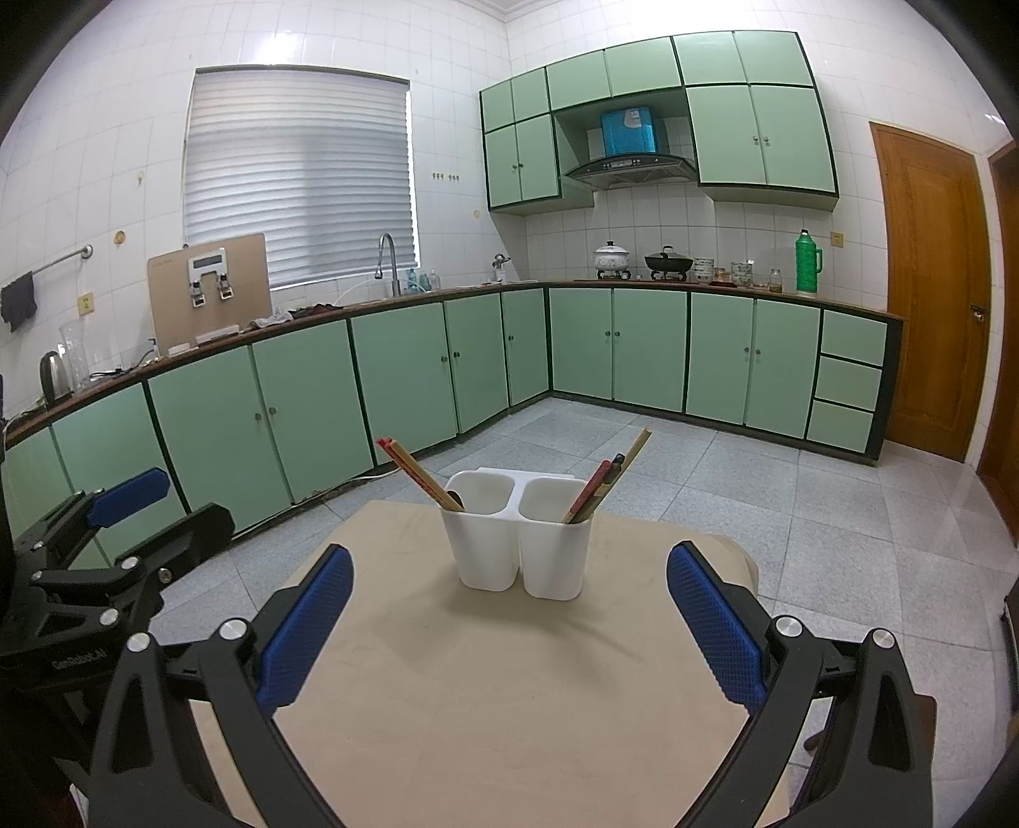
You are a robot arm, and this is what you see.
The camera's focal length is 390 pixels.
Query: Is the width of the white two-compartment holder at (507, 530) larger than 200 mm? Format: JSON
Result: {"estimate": false}
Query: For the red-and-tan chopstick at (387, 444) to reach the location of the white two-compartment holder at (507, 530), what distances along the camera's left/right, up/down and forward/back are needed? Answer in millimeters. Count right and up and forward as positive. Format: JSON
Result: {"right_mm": 97, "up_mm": -81, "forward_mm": 48}
